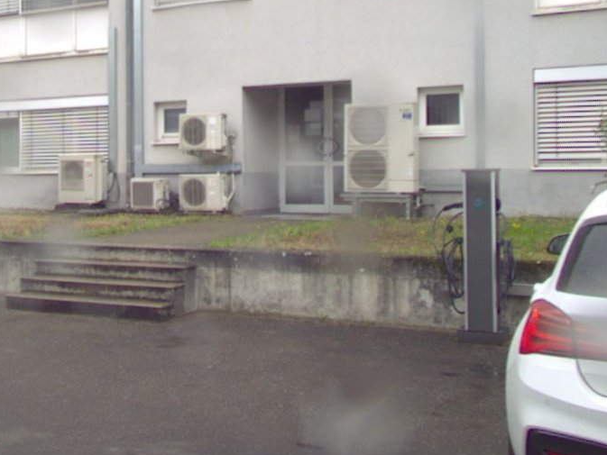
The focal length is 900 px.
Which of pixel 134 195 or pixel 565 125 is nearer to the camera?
pixel 565 125

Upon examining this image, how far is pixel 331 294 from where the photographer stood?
9.12m

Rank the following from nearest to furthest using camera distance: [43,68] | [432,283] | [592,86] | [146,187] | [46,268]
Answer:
[432,283] < [46,268] < [592,86] < [146,187] < [43,68]

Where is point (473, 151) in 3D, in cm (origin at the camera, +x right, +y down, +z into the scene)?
(244, -111, 1406)

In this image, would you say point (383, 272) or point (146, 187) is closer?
point (383, 272)

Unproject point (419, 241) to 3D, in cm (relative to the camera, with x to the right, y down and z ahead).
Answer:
(121, 14, 1016)

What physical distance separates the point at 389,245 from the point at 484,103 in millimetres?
4870

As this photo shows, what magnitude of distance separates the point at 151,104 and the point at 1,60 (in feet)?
12.3

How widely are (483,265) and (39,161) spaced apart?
36.0 feet

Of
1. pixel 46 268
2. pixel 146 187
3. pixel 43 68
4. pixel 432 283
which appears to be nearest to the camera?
pixel 432 283

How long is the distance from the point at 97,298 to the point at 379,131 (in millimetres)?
5939

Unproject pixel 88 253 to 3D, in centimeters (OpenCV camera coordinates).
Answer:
(-244, 31, 1008)

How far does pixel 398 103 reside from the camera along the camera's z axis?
47.1 ft

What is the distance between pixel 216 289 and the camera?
9.56 m

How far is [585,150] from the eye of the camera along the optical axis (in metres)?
13.6

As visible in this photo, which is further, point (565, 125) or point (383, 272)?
point (565, 125)

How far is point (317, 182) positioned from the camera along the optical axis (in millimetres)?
18958

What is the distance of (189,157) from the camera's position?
51.5ft

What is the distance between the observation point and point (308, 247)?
9.85m

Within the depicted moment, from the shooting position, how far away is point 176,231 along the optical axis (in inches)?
483

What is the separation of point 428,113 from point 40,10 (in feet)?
25.5

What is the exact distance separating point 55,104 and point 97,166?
1762mm

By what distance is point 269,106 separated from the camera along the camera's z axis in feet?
53.5
